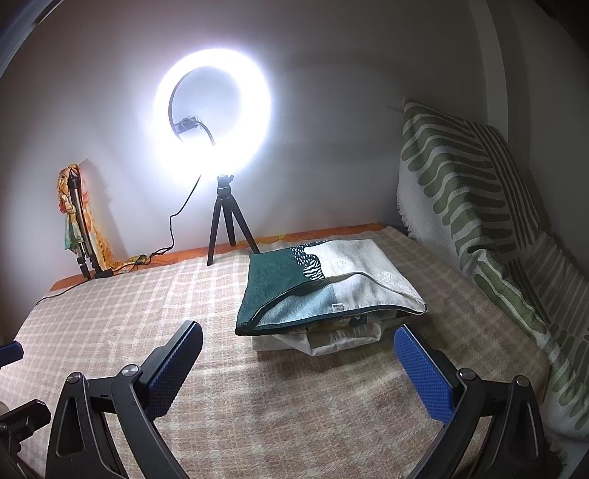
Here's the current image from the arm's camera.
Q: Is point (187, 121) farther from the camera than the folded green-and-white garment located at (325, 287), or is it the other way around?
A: point (187, 121)
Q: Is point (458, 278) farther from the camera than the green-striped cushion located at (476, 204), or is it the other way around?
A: the green-striped cushion located at (476, 204)
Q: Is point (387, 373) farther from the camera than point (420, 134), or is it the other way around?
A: point (420, 134)
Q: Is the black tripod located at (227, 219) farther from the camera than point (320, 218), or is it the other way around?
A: point (320, 218)
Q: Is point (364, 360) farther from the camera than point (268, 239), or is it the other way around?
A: point (268, 239)
